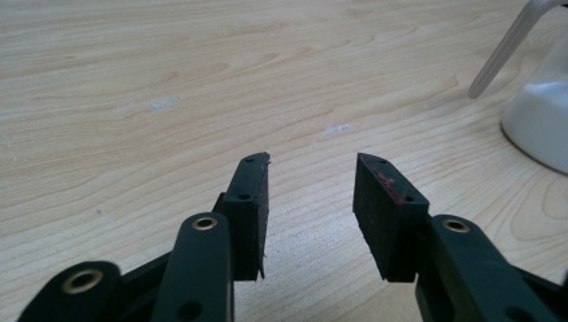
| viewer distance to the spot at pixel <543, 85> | 180 mm |
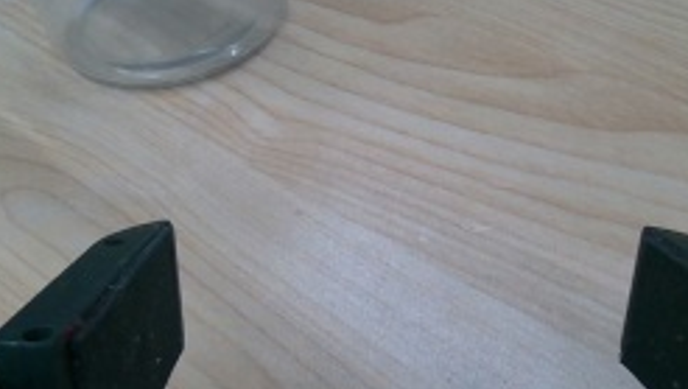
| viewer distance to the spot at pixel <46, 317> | 65 mm |
